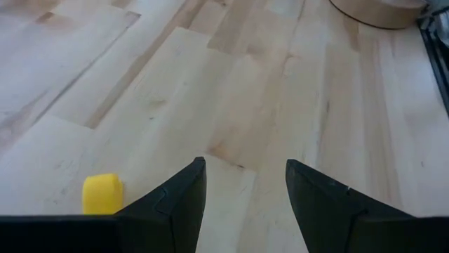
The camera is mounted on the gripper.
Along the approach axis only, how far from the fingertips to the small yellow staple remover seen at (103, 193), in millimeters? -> Around 13 mm to go.
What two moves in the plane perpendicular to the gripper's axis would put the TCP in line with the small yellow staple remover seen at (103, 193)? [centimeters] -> To center the small yellow staple remover seen at (103, 193) on the tool axis, the gripper moves 8.1 cm left and 2.4 cm down.
